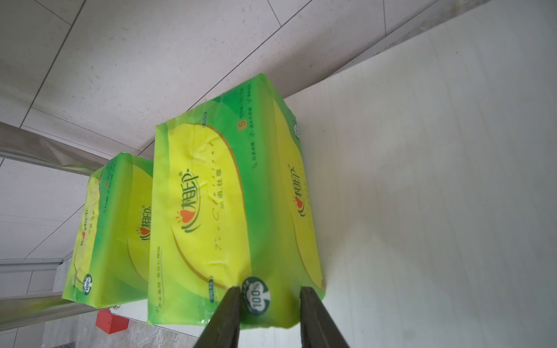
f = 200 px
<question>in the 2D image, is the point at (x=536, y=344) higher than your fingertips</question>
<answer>no</answer>
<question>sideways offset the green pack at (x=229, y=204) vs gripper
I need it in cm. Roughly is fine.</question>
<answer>left by 2</answer>
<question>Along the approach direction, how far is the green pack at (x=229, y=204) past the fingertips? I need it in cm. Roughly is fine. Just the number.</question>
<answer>3</answer>
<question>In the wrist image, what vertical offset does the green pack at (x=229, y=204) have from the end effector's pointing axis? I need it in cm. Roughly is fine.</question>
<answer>up by 3</answer>
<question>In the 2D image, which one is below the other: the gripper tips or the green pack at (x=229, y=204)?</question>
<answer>the gripper tips</answer>
